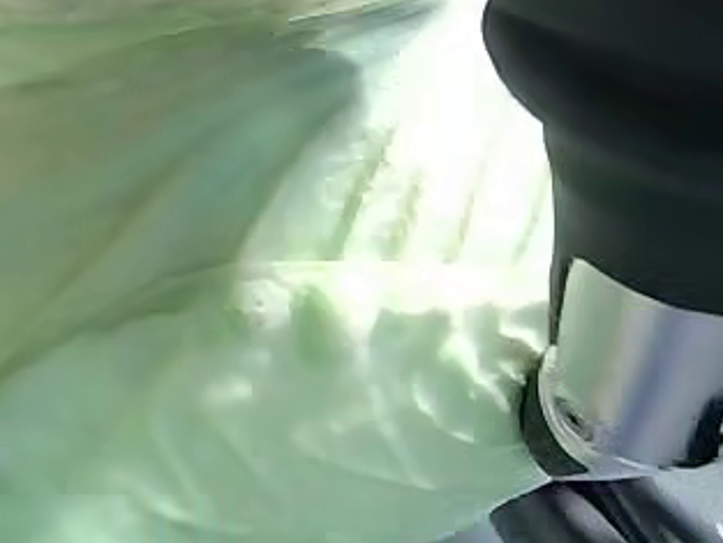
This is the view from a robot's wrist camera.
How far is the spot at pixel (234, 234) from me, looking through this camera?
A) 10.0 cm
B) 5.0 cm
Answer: A) 10.0 cm
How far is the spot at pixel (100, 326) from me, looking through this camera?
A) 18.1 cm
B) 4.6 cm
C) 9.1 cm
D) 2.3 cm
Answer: C) 9.1 cm
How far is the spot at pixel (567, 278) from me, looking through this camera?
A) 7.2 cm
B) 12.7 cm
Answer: A) 7.2 cm
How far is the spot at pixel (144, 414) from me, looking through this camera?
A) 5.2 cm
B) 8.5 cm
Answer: B) 8.5 cm
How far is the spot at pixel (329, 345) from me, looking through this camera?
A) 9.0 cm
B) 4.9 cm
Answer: A) 9.0 cm
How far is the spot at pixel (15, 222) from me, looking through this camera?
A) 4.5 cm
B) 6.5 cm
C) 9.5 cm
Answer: C) 9.5 cm
